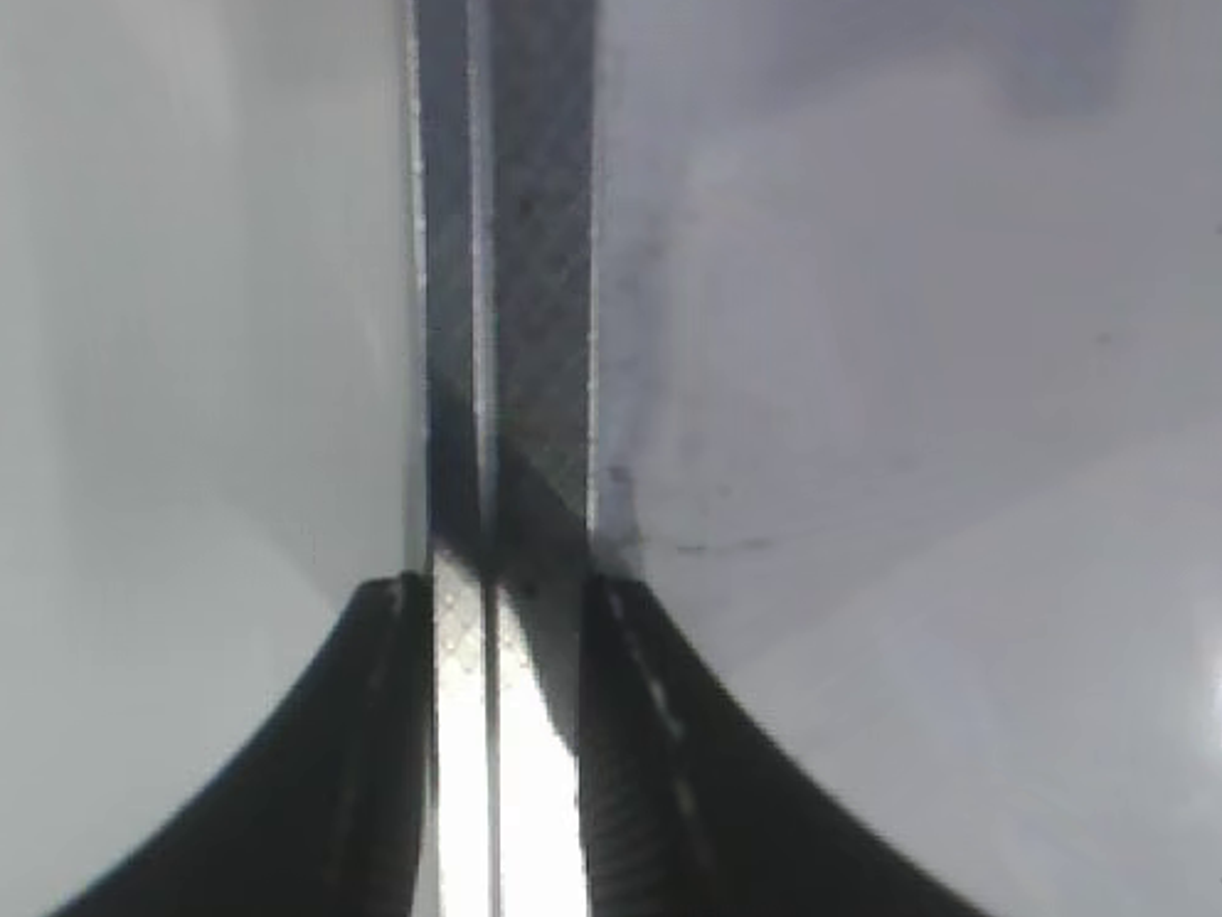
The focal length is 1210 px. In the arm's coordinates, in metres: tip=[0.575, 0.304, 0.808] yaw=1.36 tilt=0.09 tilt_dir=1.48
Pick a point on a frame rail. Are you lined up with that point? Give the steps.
Frame rail: at (486, 294)
Spot straight below the gripper: (502, 661)
Error right in the image ≈ -0.002 m
Error up in the image ≈ 0.038 m
Image right, in the arm's axes = (cos(yaw), sin(yaw)) = (cos(1.36), sin(1.36)) = (0.209, 0.978)
Image up, in the arm's axes = (-sin(yaw), cos(yaw)) = (-0.978, 0.209)
Move = error right × image right + error up × image up = -0.002 × (0.209, 0.978) + 0.038 × (-0.978, 0.209) = (-0.038, 0.006) m
Goal = tip + move = (0.575, 0.304) + (-0.038, 0.006) = (0.537, 0.310) m
Distance to move = √((-0.038)² + 0.006²) = 0.038 m
Lined up (within 0.02 m)? 0.038 ≥ 0.02, so no
